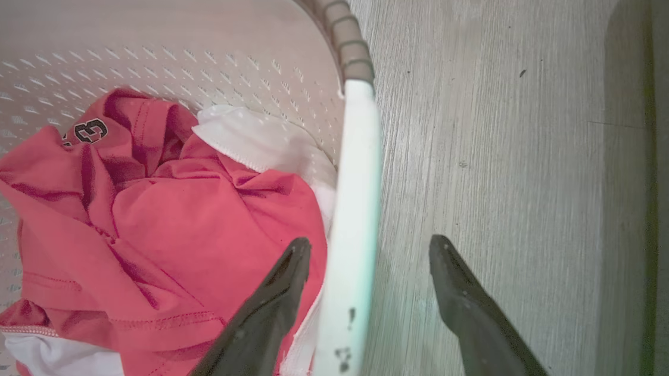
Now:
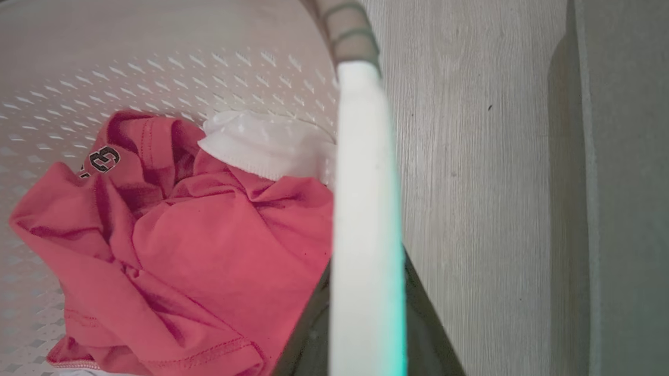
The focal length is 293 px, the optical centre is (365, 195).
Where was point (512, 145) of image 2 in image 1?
[552, 131]
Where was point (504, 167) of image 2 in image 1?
[538, 161]
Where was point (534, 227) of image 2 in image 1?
[577, 257]
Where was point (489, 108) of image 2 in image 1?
[521, 74]
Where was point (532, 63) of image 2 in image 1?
[585, 20]
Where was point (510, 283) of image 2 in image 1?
[537, 341]
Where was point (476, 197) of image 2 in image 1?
[494, 203]
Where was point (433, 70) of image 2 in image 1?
[444, 13]
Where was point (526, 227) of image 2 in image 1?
[566, 255]
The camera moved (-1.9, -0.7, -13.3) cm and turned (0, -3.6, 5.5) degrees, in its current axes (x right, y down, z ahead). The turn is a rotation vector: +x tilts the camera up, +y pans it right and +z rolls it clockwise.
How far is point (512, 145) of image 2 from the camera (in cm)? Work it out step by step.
Match in image 1: (552, 131)
Lens distortion: small
With the camera's turn undone = (552, 131) rotated by (0, 3.6, -5.5) degrees = (572, 109)
Disparity in x = 572 − 512 = 60 px
Pixels from centre = 572 − 365 = 207 px
Depth = (focal length × move right − pixels from centre × move ahead) / disparity = (293 × (-1.9) − 207 × (-13.3)) / 60 = (-556.7 − (-2753.1)) / 60 = 2196.4 / 60 = 36.6 cm
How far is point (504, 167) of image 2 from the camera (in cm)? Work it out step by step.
Match in image 1: (538, 161)
Lens distortion: small
With the camera's turn undone = (538, 161) rotated by (0, 3.6, -5.5) degrees = (559, 142)
Disparity in x = 559 − 504 = 55 px
Pixels from centre = 559 − 365 = 194 px
Depth = (focal length × move right − pixels from centre × move ahead) / disparity = (293 × (-1.9) − 194 × (-13.3)) / 55 = (-556.7 − (-2580.2)) / 55 = 2023.5 / 55 = 36.8 cm
